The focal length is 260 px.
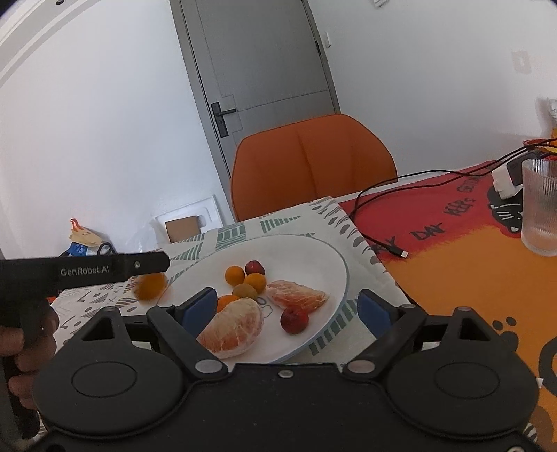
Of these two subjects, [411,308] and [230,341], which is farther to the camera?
[230,341]

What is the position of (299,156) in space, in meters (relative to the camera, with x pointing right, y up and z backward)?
(0.040, 0.218, -0.748)

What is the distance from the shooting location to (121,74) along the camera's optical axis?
1.25 m

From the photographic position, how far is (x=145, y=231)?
5.001 ft

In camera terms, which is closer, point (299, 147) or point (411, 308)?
point (411, 308)

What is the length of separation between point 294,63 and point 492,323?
1.70 metres

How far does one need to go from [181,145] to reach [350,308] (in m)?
1.60

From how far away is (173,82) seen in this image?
4.430ft

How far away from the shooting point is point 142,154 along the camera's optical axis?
4.896 feet

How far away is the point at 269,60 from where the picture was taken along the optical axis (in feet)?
4.54

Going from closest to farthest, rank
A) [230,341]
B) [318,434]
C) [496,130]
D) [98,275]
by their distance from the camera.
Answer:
1. [318,434]
2. [98,275]
3. [230,341]
4. [496,130]

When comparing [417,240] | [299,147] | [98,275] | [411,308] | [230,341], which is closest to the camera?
[411,308]

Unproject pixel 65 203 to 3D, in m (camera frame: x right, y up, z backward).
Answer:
(-1.720, 0.210, -1.484)

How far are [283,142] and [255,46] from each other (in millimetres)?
1094

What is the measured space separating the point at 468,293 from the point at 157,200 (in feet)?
5.86

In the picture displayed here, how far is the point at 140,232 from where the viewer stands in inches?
59.82

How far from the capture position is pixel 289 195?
2.398 feet

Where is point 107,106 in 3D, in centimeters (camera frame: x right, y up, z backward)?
(-121.8, 84.1, -131.6)

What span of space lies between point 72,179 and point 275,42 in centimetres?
173.3

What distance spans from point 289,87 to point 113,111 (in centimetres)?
120.1

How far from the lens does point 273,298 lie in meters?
0.25

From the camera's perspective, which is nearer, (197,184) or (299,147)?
(299,147)

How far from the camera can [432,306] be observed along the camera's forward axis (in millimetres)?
206
